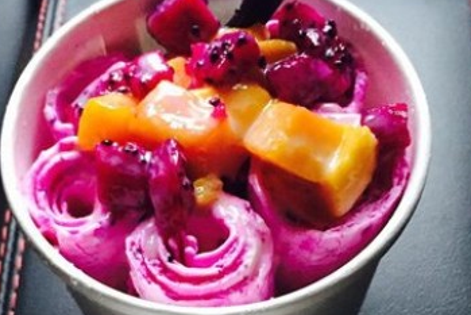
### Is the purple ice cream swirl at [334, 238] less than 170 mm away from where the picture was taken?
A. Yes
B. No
B

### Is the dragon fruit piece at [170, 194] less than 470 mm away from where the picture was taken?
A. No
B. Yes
B

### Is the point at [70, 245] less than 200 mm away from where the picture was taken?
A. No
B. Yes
A

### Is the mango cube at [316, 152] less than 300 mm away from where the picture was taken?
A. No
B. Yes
A

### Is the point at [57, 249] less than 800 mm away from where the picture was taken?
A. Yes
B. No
A

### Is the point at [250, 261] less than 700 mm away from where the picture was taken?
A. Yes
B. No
A

